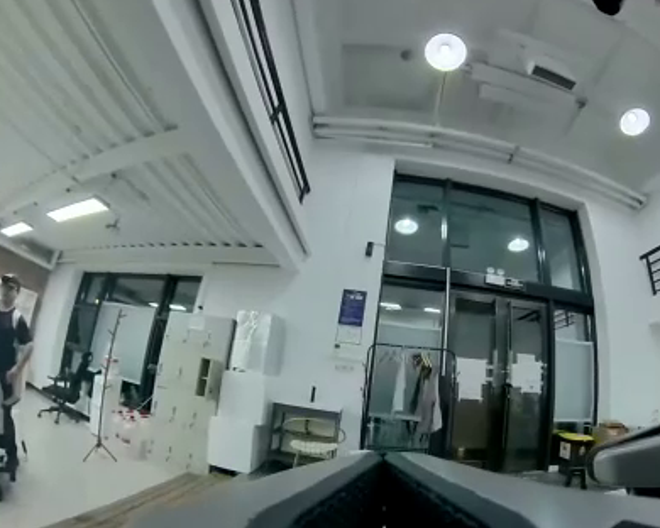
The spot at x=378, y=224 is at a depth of 347 centimeters.
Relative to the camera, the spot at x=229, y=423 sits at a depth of 215 centimeters.
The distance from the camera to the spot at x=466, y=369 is 268 centimeters.
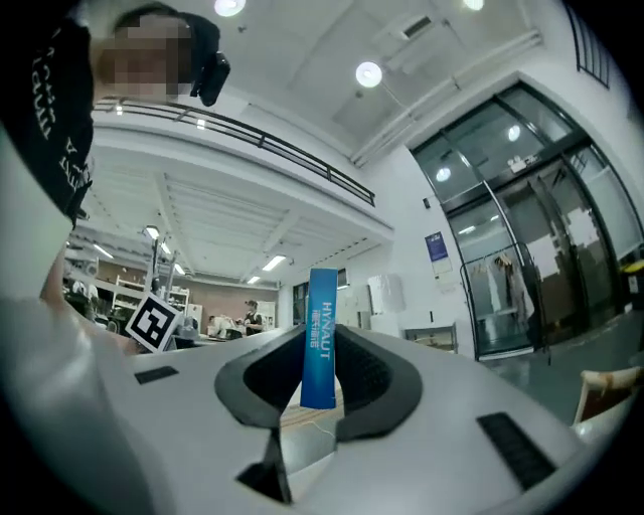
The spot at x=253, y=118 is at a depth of 219 centimeters.
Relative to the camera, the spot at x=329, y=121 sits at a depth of 336 centimeters.
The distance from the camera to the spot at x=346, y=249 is 372 centimeters.
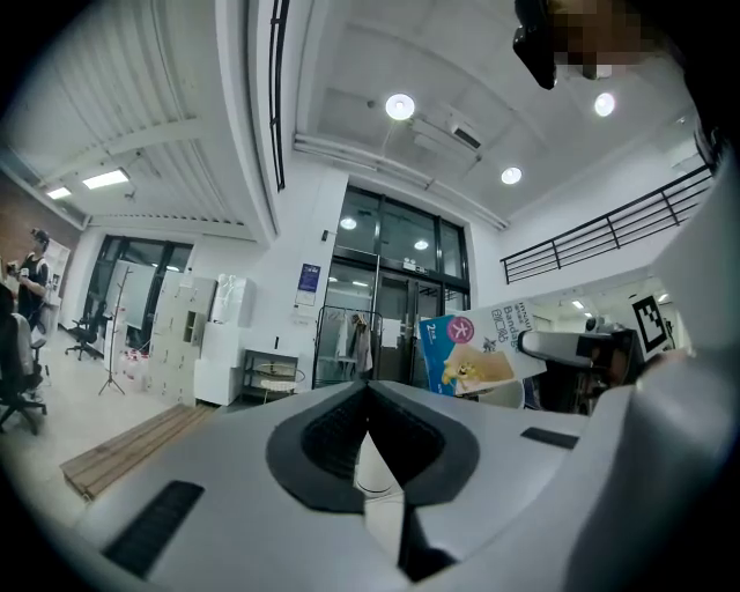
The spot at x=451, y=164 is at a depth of 362 centimeters.
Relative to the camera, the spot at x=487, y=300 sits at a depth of 383 centimeters.
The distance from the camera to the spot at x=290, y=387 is 166 centimeters.
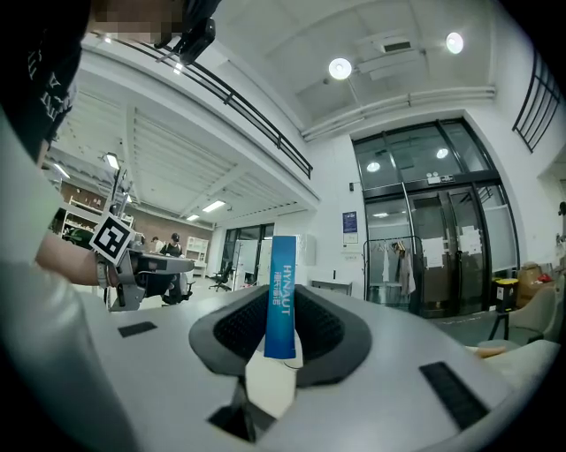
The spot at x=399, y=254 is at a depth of 182 centimeters.
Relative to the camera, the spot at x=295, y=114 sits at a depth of 317 centimeters.
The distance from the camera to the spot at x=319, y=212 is 307 centimeters.
